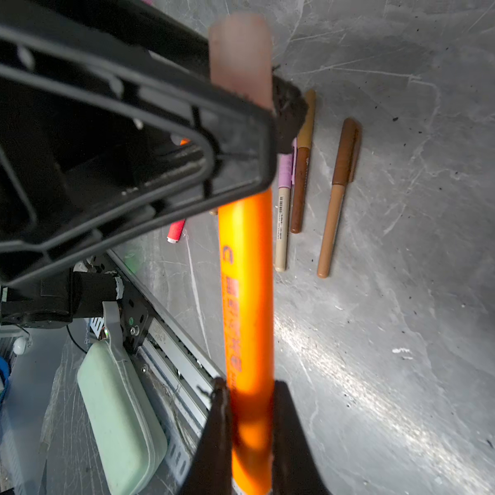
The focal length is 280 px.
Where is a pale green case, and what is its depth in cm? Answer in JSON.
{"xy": [128, 432], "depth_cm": 31.4}
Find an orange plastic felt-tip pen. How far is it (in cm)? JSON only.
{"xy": [243, 305], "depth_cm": 7.3}
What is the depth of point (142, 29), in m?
0.091
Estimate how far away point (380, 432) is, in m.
0.212
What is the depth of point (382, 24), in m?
0.259
